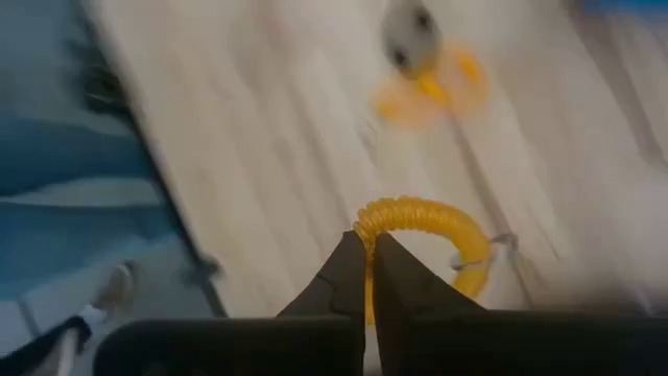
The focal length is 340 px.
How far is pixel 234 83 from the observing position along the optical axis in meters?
0.39

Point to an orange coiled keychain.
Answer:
[427, 232]

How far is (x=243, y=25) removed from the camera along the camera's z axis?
376mm

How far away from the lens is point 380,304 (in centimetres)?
7.9

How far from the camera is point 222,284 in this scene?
42.9cm

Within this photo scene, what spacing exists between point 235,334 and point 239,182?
38.2cm

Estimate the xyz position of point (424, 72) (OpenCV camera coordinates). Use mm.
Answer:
(92, -115, 331)

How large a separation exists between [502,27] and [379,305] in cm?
32.3

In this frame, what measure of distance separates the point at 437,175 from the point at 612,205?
15.5 centimetres

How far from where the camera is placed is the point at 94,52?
1.356ft

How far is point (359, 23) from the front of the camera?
34.2 centimetres

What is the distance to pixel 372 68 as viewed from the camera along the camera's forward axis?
1.128 ft

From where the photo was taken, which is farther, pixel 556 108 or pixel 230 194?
pixel 230 194

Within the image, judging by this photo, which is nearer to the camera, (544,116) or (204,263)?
(544,116)

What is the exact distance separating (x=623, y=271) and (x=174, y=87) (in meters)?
0.51

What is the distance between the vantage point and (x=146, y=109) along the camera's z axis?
1.397 feet

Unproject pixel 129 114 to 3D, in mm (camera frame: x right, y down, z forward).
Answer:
(-252, -95, 419)

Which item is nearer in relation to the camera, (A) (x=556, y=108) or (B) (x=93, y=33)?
(A) (x=556, y=108)
